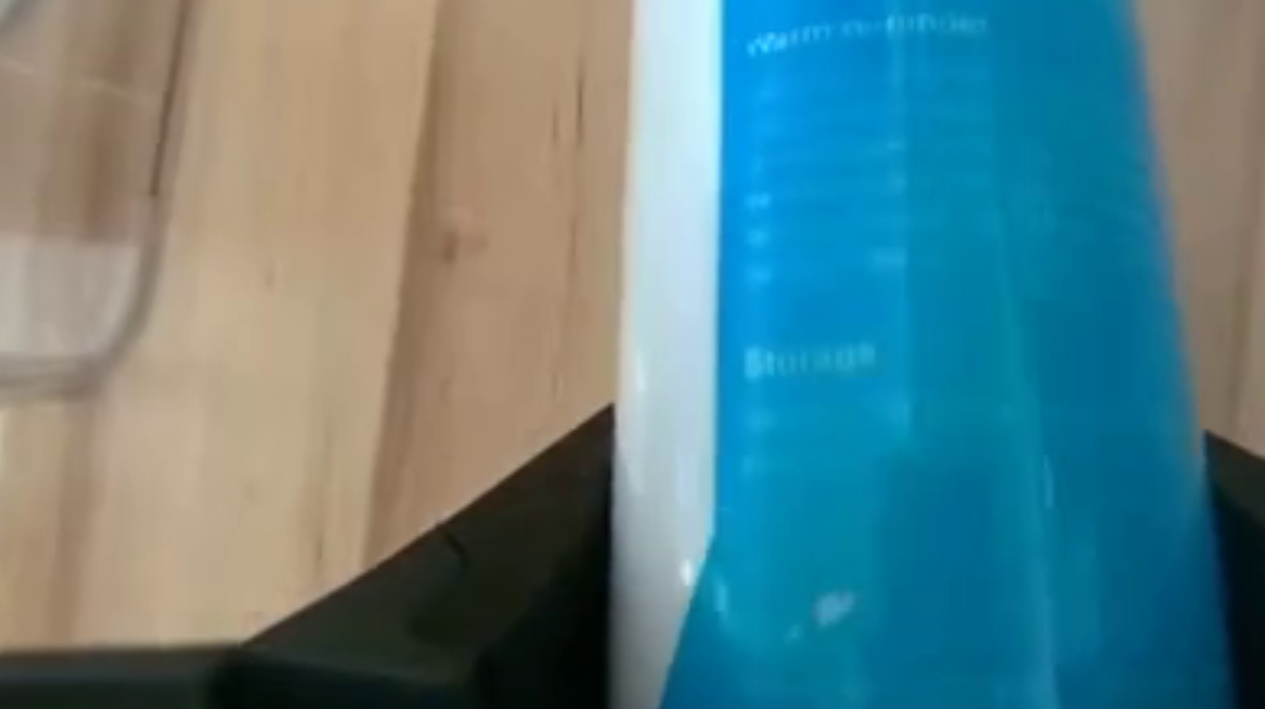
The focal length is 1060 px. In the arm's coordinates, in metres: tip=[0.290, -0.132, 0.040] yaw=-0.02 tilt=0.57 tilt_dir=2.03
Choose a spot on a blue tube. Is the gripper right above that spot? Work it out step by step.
Blue tube: at (947, 684)
Spot straight below the gripper: (889, 453)
Error right in the image ≈ 0.012 m
Error up in the image ≈ -0.013 m
Image right, in the arm's axes = (cos(yaw), sin(yaw)) = (cos(-0.02), sin(-0.02)) = (1.000, -0.020)
Image up, in the arm's axes = (-sin(yaw), cos(yaw)) = (0.020, 1.000)
Move = error right · image right + error up · image up = 0.012 · (1.000, -0.020) + (-0.013) · (0.020, 1.000) = (0.012, -0.013) m
Target = tip + move = (0.290, -0.132) + (0.012, -0.013) = (0.302, -0.145) m
Length of the move = √(0.012² + (-0.013)²) = 0.018 m
Lined up (within 0.02 m)? 0.018 < 0.02, so yes
